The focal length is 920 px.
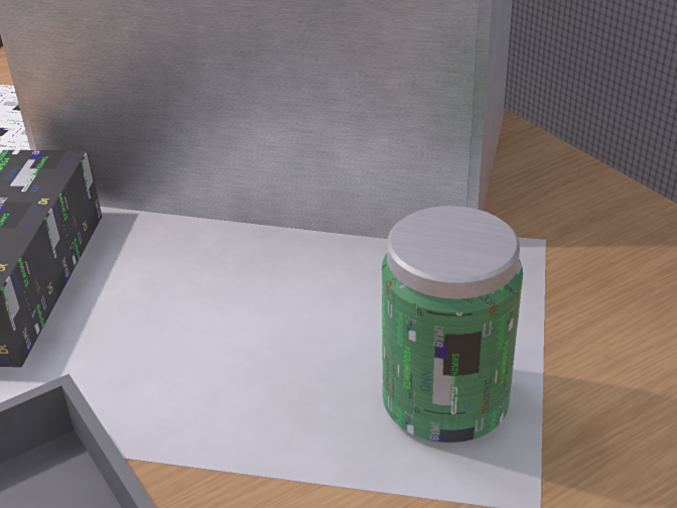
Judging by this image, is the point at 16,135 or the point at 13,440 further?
the point at 16,135

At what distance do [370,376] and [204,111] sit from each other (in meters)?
0.25

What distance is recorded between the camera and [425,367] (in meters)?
0.54

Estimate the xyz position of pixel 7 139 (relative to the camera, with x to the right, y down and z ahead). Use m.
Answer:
(-0.303, -0.105, 0.843)

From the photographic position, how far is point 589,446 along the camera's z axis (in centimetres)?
57.0

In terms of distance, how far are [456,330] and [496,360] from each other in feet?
0.13

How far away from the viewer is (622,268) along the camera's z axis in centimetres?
71.4

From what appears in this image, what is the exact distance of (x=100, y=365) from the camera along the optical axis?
25.30 inches

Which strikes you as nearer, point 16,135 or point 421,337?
point 421,337

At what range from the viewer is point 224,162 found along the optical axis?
75.1cm

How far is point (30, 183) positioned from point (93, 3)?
0.15 metres

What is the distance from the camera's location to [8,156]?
0.75 meters

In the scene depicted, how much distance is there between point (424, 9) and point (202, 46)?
0.17m

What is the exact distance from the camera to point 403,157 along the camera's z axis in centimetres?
70.8

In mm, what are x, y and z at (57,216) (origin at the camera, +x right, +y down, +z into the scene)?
(-213, -29, 699)

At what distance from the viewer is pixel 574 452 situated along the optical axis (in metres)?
0.57

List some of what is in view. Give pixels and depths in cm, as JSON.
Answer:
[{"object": "jar", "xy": [449, 322], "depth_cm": 51.1}, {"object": "box", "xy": [2, 260], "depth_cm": 63.5}]
